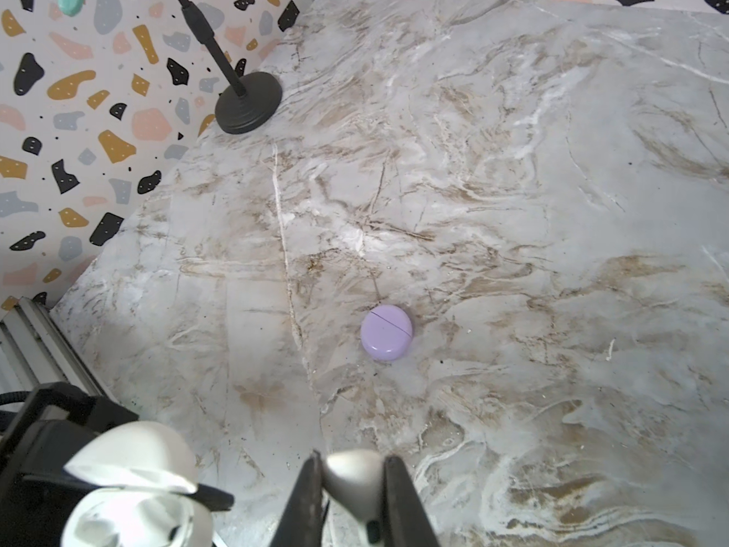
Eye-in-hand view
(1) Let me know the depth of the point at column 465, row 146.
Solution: Its depth is about 43.8cm.
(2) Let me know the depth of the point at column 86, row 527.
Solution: Its depth is about 12.6cm.
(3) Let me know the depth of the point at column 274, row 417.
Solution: Its depth is about 36.5cm.
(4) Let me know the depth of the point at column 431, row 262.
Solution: Its depth is about 38.8cm.
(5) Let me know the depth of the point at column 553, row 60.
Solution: Its depth is about 45.7cm.
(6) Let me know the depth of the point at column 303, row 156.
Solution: Its depth is about 50.8cm.
